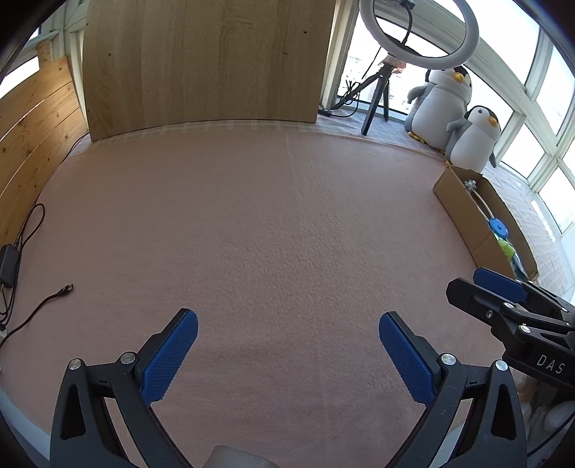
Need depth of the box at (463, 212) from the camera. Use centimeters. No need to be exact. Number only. 29
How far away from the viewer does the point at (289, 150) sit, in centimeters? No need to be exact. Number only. 35
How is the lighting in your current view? The scene is brightly lit by daylight, with the windows at the upper right looking washed out.
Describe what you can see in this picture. A mostly empty brownish-pink work surface lies between two black gripper arms with blue pads, with a second black robot arm and an open cardboard box on the right, two plush penguins and a tripod by bright windows at the back, wooden panels behind and to the left, and black cables at the left edge.
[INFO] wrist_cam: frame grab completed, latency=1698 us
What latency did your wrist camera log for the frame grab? The logged latency was 1698 us.
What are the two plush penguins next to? They are next to the black tripod, near the windows.
